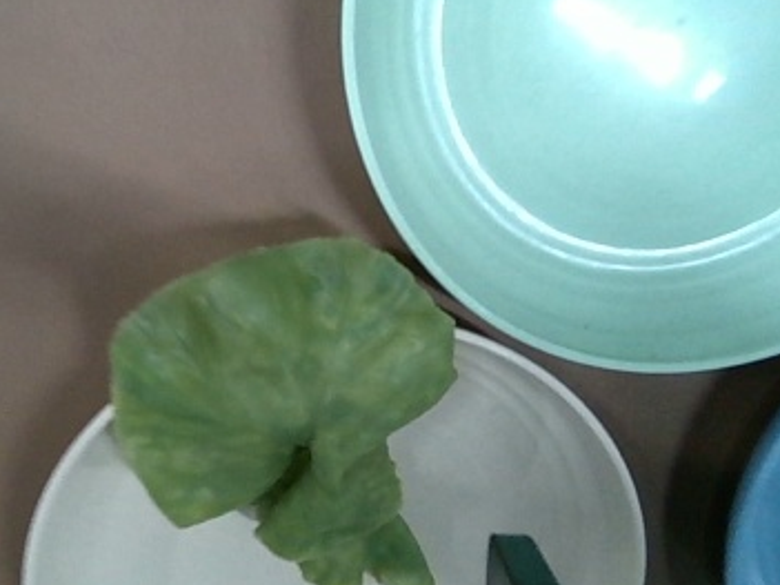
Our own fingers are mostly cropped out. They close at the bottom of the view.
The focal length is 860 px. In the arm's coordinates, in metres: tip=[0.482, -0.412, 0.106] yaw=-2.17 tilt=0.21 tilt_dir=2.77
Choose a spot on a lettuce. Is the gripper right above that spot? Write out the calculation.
Lettuce: pixel (285, 397)
Spot straight below the gripper: (237, 405)
Offset right in the image ≈ 0.013 m
Offset up in the image ≈ 0.003 m
Image right, in the arm's axes = (cos(yaw), sin(yaw)) = (cos(-2.17), sin(-2.17)) = (-0.564, -0.826)
Image up, in the arm's axes = (-sin(yaw), cos(yaw)) = (0.826, -0.564)
Move = offset right × image right + offset up × image up = 0.013 × (-0.564, -0.826) + 0.003 × (0.826, -0.564) = (-0.005, -0.012) m
Goal = tip + move = (0.482, -0.412) + (-0.005, -0.012) = (0.477, -0.424) m
Length of the move = √((-0.005)² + (-0.012)²) = 0.013 m
Lined up (within 0.02 m)? 0.013 < 0.02, so yes
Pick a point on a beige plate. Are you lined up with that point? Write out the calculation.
Beige plate: pixel (527, 486)
Spot straight below the gripper: (237, 405)
Offset right in the image ≈ 0.092 m
Offset up in the image ≈ -0.048 m
Image right, in the arm's axes = (cos(yaw), sin(yaw)) = (cos(-2.17), sin(-2.17)) = (-0.564, -0.826)
Image up, in the arm's axes = (-sin(yaw), cos(yaw)) = (0.826, -0.564)
Move = offset right × image right + offset up × image up = 0.092 × (-0.564, -0.826) + (-0.048) × (0.826, -0.564) = (-0.092, -0.049) m
Goal = tip + move = (0.482, -0.412) + (-0.092, -0.049) = (0.390, -0.461) m
Length of the move = √((-0.092)² + (-0.049)²) = 0.104 m
Lined up (within 0.02 m)? 0.104 ≥ 0.02, so no
